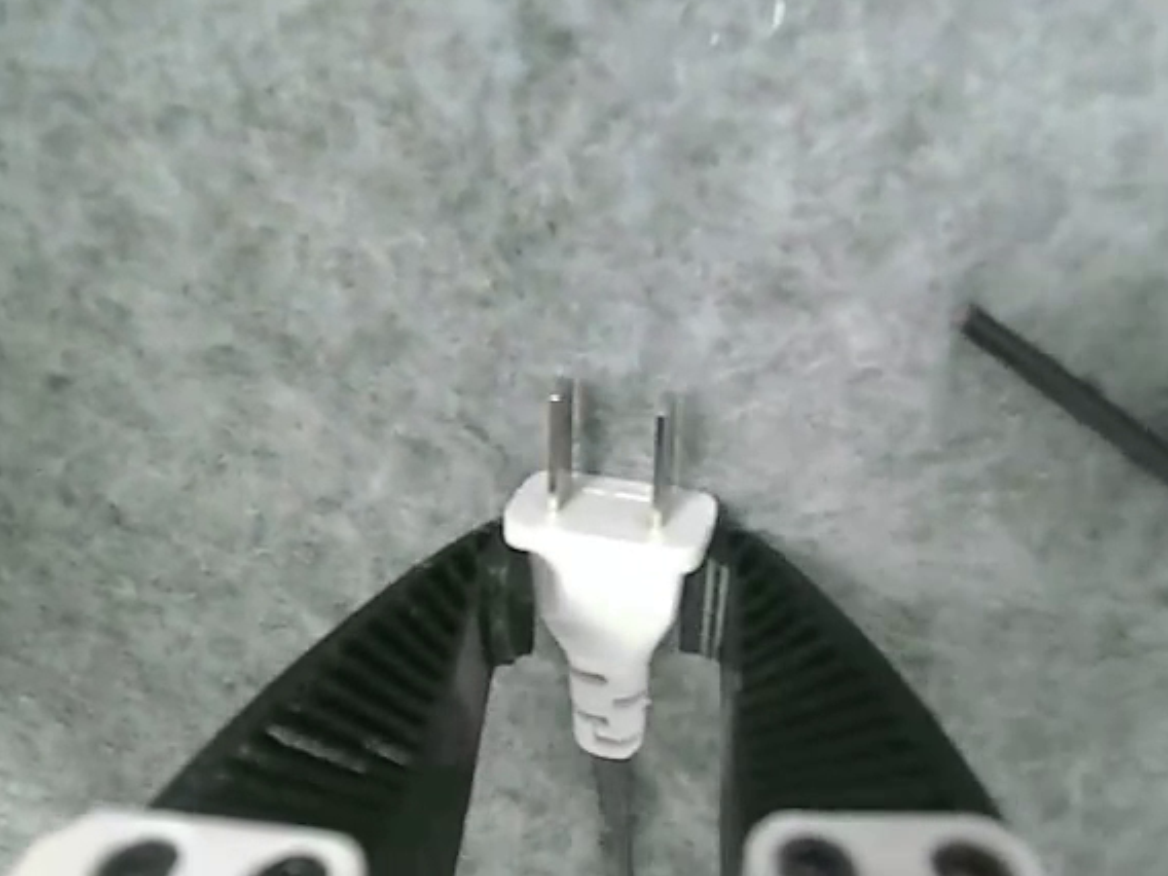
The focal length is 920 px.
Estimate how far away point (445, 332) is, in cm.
12.3
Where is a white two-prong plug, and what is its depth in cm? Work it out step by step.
Location: (613, 541)
Opposite edges: (504, 533), (679, 593)
Span in pixels = √((679 − 504)² + (593 − 533)²) = 185 px
True span ≈ 2.3 cm
Distance = focal length × true span / span in pixels = 920 × 2.3 / 185 = 11.4 cm
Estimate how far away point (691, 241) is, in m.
0.110
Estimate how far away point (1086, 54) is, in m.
0.093
